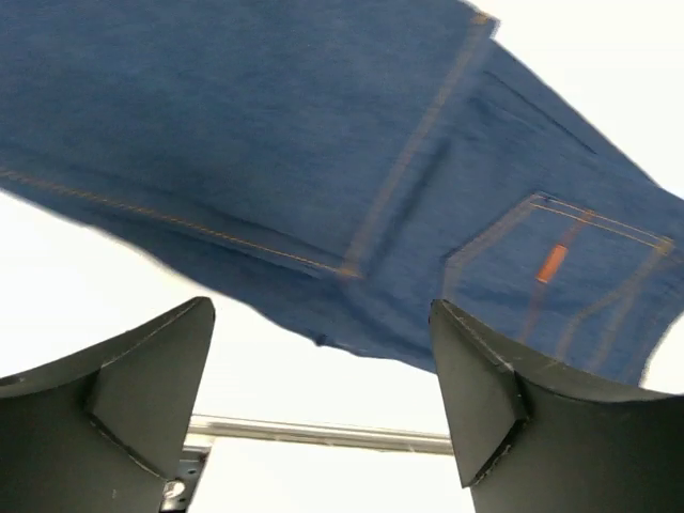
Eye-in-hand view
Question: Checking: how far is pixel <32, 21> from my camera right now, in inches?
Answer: The distance from the camera to pixel <32, 21> is 7.8 inches.

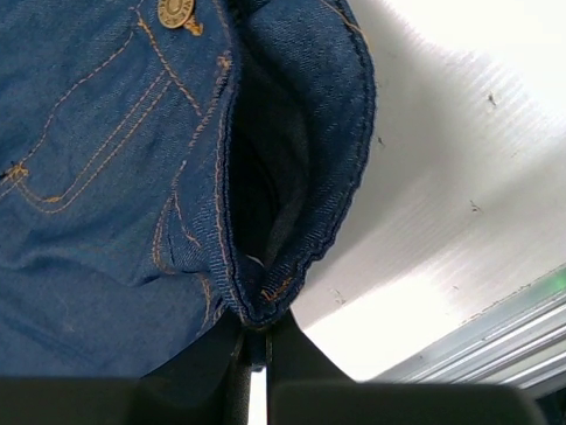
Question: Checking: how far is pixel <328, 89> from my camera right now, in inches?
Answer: The distance from the camera to pixel <328, 89> is 6.8 inches.

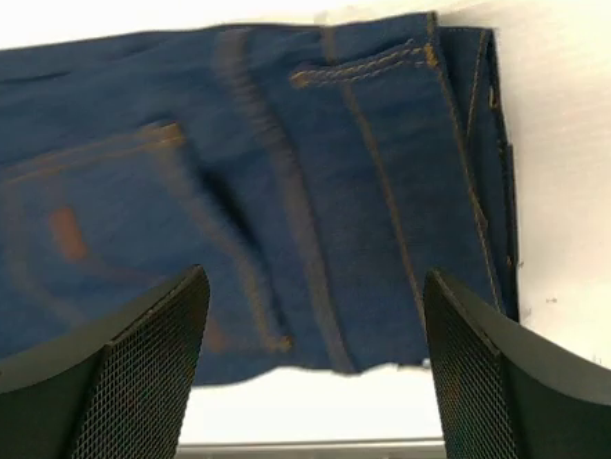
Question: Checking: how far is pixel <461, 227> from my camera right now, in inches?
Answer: The distance from the camera to pixel <461, 227> is 9.8 inches.

